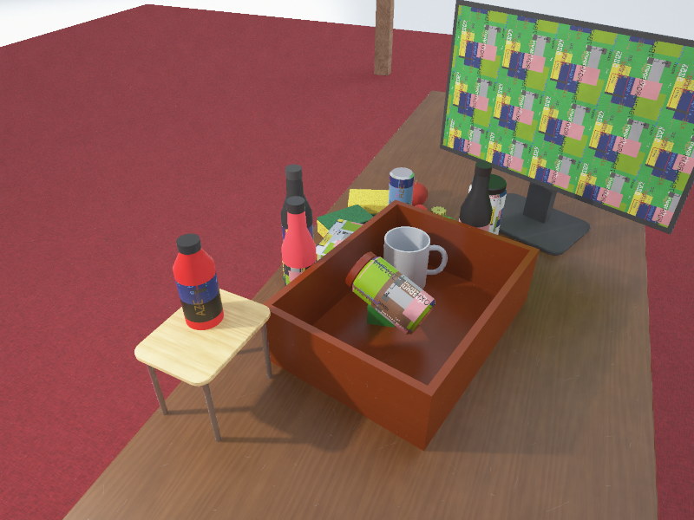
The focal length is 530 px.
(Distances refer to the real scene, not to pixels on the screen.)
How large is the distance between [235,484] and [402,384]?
10.31 inches

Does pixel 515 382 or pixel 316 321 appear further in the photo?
pixel 316 321

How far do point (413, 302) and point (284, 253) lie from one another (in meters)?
0.231

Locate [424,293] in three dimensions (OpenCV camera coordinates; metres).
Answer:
(0.128, 0.055, 0.876)

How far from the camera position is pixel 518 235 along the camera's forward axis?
1177 millimetres

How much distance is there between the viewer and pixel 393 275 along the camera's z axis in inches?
34.57

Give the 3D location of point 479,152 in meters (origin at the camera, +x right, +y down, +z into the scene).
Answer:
(0.309, -0.253, 1.245)

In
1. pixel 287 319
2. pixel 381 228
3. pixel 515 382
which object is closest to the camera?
pixel 287 319

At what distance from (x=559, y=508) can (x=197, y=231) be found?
1.974m

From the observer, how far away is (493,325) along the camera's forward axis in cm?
84.6

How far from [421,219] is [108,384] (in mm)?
1188

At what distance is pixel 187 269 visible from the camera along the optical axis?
0.694 meters

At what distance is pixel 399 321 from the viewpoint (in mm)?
865

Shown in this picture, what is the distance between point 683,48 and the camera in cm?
87.3

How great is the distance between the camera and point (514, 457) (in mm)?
749

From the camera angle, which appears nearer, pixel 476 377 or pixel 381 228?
pixel 476 377

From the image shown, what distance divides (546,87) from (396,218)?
39.6 cm

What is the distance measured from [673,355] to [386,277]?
138.7cm

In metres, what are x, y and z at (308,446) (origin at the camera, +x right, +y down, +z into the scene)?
(-0.055, 0.268, 0.763)

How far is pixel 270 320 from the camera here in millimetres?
828

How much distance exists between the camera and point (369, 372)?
740 mm

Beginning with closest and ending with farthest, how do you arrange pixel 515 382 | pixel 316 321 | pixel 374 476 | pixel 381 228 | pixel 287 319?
pixel 374 476 → pixel 287 319 → pixel 515 382 → pixel 316 321 → pixel 381 228

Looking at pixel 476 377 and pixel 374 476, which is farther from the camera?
pixel 476 377
